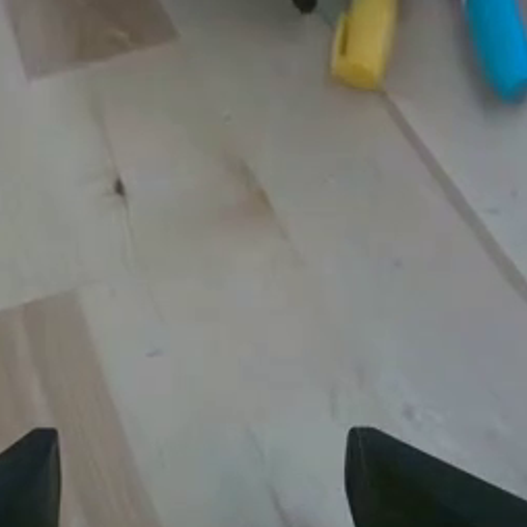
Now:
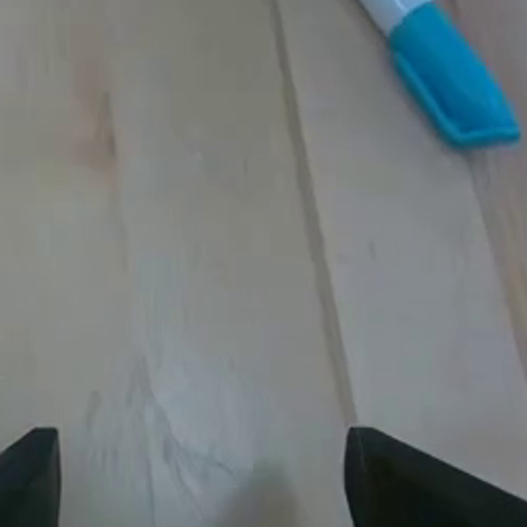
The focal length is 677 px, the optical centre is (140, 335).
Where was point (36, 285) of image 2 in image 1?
[251, 320]
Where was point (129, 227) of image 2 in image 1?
[304, 252]
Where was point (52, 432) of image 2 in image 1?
on the gripper
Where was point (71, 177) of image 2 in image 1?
[244, 232]
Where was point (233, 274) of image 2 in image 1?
[404, 258]
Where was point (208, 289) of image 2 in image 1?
[388, 276]
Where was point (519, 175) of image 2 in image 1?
out of view
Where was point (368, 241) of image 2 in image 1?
[510, 189]
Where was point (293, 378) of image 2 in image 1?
[492, 321]
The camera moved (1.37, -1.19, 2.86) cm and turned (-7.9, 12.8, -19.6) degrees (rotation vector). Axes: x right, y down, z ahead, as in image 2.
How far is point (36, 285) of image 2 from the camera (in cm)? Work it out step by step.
Match in image 1: (251, 320)
Lens distortion: small
Corrected for the turn = (251, 320) rotated by (7.9, -12.8, 19.6) degrees = (116, 240)
Disparity in x = 116 - 36 = 80 px
Pixels from centre = 116 - 140 = -24 px
Depth = (focal length * move right - pixels from centre * move ahead) / disparity = (677 * 1.37 - (-24) * 2.86) / 80 = (927.49 - (-68.64)) / 80 = 996.13 / 80 = 12.5 cm
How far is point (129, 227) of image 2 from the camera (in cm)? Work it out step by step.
Match in image 1: (304, 252)
Lens distortion: small
Corrected for the turn = (304, 252) rotated by (7.9, -12.8, 19.6) degrees = (188, 195)
Disparity in x = 188 - 129 = 59 px
Pixels from centre = 188 - 140 = 48 px
Depth = (focal length * move right - pixels from centre * move ahead) / disparity = (677 * 1.37 - 48 * 2.86) / 59 = (927.49 - 137.28) / 59 = 790.21 / 59 = 13.4 cm
